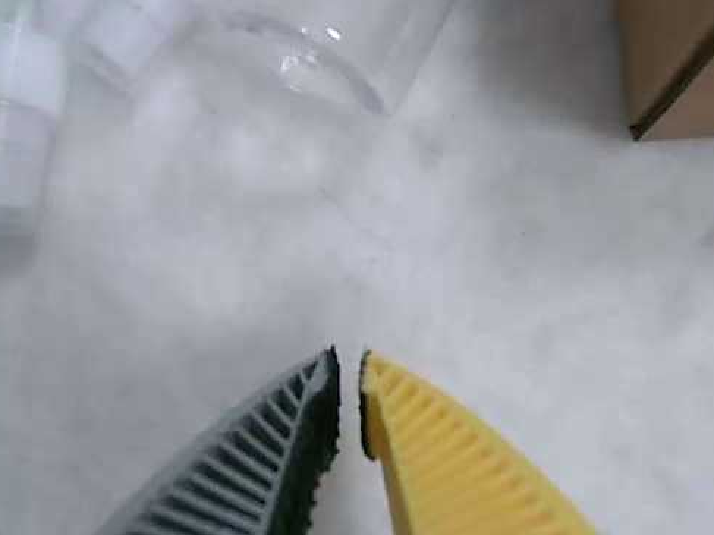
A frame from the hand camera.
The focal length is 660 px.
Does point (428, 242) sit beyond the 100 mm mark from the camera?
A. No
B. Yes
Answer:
B
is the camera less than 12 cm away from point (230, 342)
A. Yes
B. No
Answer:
B
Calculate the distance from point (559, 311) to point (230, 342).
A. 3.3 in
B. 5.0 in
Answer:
A
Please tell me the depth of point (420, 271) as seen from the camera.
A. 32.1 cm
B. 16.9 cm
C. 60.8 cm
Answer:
B
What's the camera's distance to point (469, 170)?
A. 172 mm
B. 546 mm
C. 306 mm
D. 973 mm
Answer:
A
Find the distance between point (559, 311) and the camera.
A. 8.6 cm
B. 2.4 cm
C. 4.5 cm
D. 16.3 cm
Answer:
D
